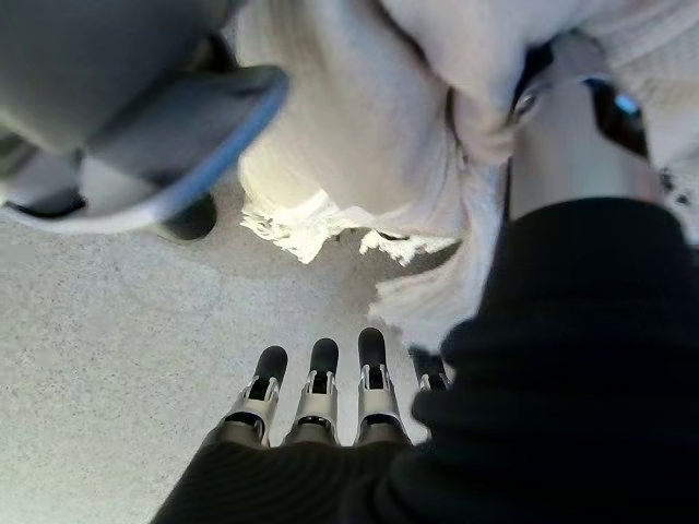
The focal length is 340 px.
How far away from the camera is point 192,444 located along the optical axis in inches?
14.22

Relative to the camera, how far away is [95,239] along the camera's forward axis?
307 mm

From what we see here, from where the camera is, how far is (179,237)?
1.069 ft

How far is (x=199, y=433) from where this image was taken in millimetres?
362

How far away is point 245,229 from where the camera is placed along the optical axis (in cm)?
34.8

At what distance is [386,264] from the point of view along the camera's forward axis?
1.287 ft

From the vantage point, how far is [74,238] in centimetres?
30.1

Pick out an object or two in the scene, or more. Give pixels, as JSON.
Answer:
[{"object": "floor", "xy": [98, 360]}]

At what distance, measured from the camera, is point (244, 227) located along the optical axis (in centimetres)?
34.8
